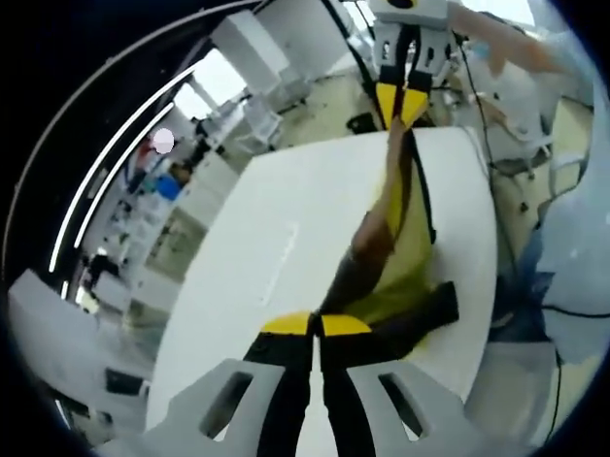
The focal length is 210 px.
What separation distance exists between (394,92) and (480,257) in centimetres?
39.9

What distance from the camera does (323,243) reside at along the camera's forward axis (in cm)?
59.0

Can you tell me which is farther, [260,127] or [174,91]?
[174,91]

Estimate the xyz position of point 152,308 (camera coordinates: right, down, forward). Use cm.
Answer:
(-182.0, 94.6, 180.2)

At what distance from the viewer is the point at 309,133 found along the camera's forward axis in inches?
106.54

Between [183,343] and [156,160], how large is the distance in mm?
5601

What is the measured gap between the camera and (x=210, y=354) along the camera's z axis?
0.580 m

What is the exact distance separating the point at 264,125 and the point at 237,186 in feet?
4.601

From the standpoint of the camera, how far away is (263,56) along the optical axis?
9.287ft

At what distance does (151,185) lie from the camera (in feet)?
13.678

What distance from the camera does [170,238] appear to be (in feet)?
11.571

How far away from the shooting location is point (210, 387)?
4.5 centimetres

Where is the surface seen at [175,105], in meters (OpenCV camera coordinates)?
(-3.913, -3.620, 4.398)

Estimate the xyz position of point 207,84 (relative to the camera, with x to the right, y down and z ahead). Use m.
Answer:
(-2.846, -4.067, 4.328)

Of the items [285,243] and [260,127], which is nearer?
[285,243]

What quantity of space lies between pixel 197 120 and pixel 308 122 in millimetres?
2410

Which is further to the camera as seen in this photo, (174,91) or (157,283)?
(174,91)

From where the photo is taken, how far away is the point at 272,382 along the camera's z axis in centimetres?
5.0

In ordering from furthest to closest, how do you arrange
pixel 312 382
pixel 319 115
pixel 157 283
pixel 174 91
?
pixel 174 91 → pixel 319 115 → pixel 157 283 → pixel 312 382

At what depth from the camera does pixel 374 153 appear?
67.5 cm

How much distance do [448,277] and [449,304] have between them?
0.223 ft

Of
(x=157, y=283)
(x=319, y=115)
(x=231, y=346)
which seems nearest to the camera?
(x=231, y=346)

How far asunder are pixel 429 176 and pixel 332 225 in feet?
1.081
